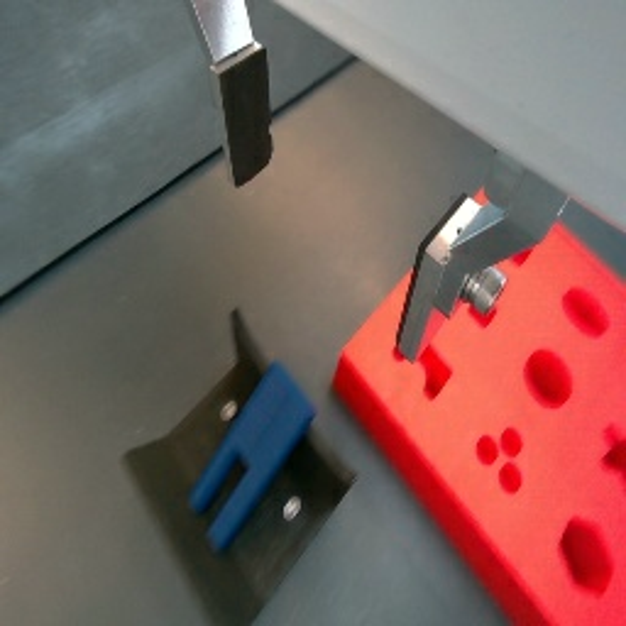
Let me know the depth of pixel [40, 517].
~27.8 cm
Let me know the depth of pixel [500, 306].
~32.1 cm
Let me know the depth of pixel [299, 213].
~40.2 cm
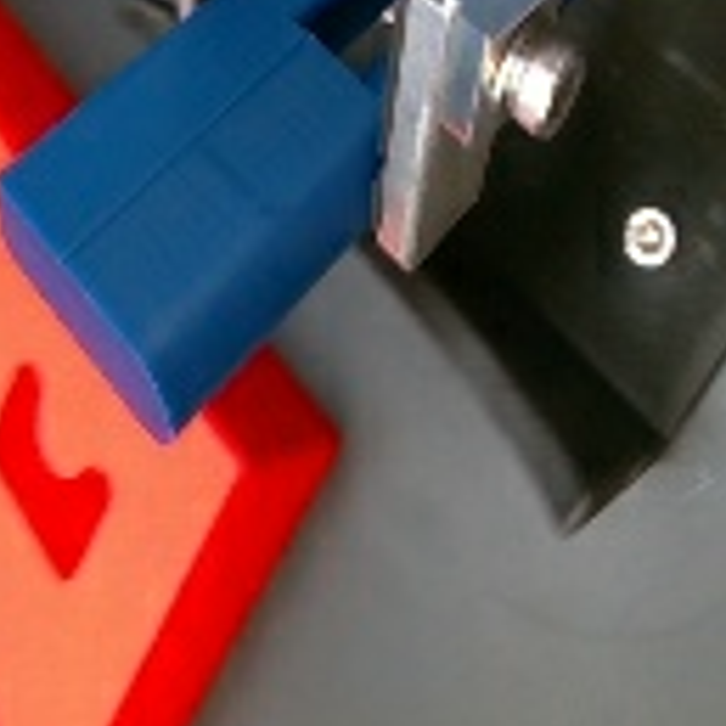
Let me know the depth of pixel [267, 301].
~13.0 cm
Let me know the depth of pixel [424, 8].
~10.9 cm
Let me know the depth of pixel [627, 447].
~17.5 cm
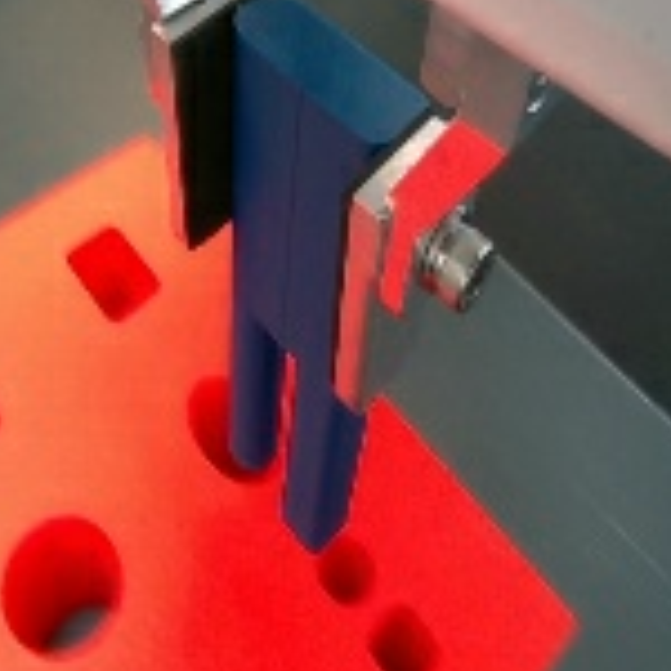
Let me know the depth of pixel [503, 664].
~20.9 cm
Let me know the depth of pixel [60, 454].
~22.5 cm
Let me know the depth of pixel [498, 243].
~37.1 cm
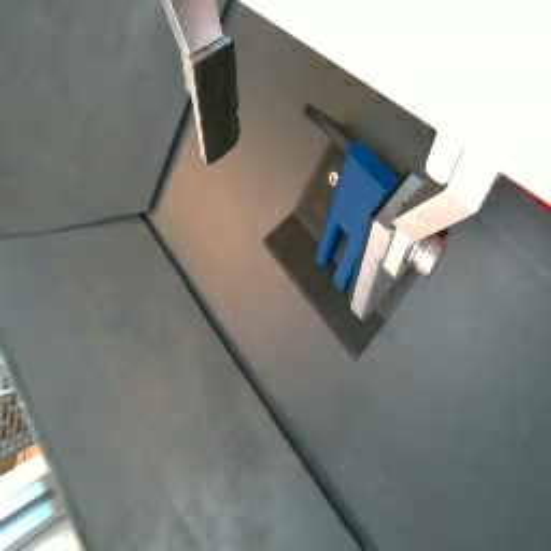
Let me know the depth of pixel [123, 214].
~45.1 cm
Let me know the depth of pixel [54, 483].
~35.6 cm
Let me know the depth of pixel [267, 349].
~38.0 cm
